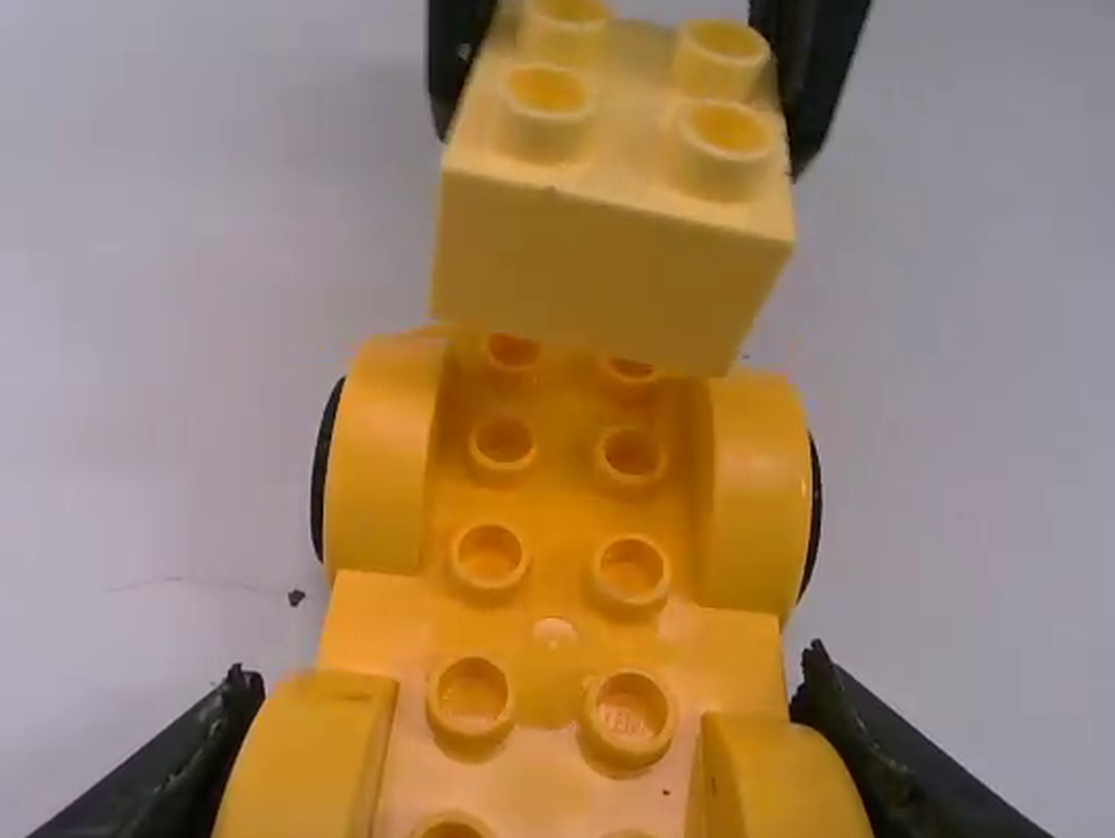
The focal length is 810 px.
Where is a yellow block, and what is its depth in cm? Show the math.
Location: (612, 254)
Edge pixels: (447, 140), (793, 215)
Size in pixels = √((793 - 447)² + (215 - 140)²) = 354 px
True size ≈ 3.2 cm
Distance from the camera = focal length · true size / size in pixels = 810 · 3.2 / 354 = 7.3 cm
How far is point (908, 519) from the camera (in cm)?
12.6
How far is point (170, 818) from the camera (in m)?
0.069
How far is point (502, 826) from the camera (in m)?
0.077
